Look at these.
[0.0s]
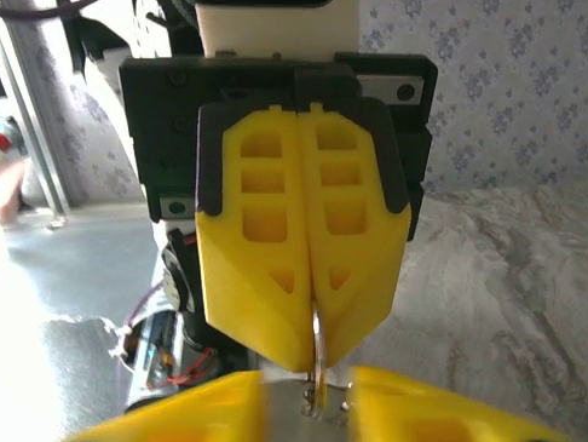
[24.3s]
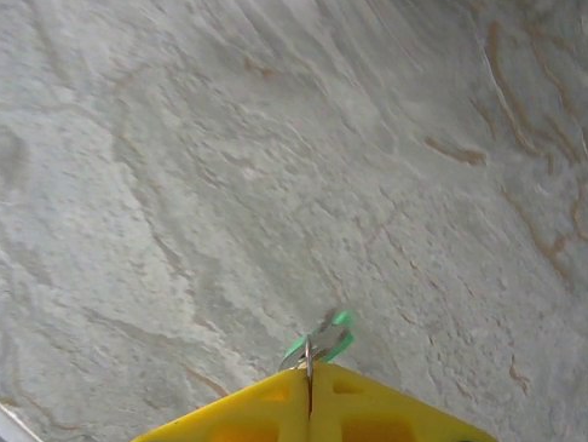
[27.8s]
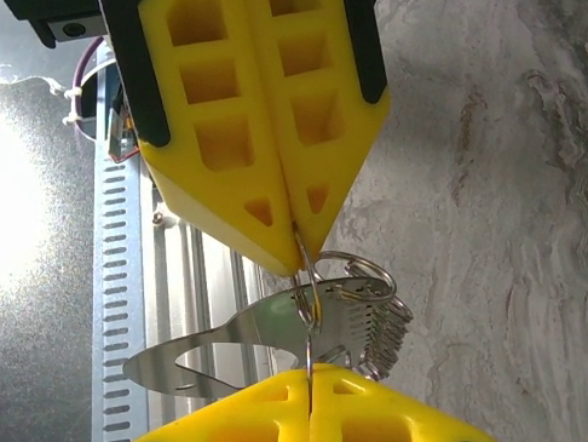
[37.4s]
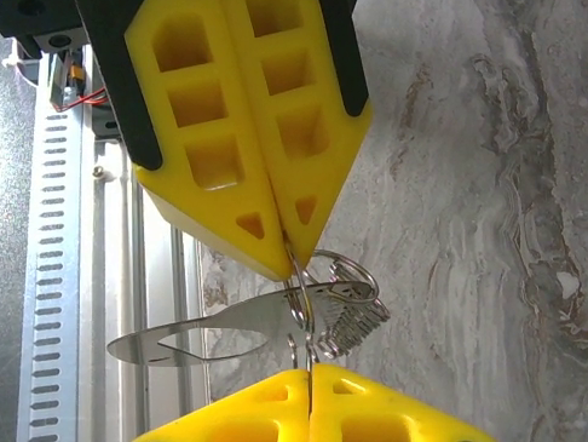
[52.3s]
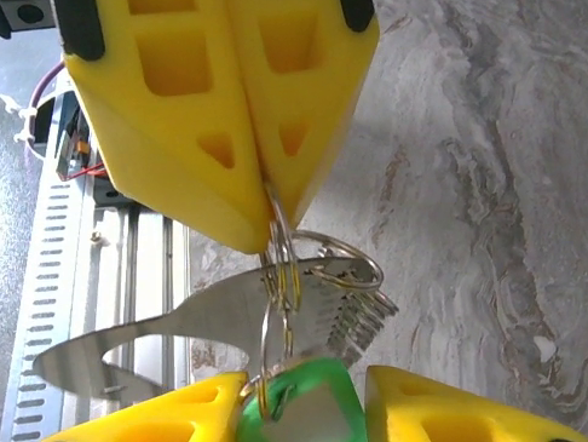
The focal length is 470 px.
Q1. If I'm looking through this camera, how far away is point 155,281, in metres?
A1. 0.395 meters

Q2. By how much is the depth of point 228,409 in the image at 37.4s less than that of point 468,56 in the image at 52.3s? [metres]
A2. 0.489 meters

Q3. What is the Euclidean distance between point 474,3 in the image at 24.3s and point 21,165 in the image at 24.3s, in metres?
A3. 0.185 meters

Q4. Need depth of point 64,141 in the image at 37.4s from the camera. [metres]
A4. 0.396 meters

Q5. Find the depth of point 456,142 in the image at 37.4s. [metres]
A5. 0.413 meters

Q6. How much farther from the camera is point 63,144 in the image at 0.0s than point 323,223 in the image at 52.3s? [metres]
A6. 0.286 meters

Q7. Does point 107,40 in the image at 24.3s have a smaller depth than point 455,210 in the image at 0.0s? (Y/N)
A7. Y

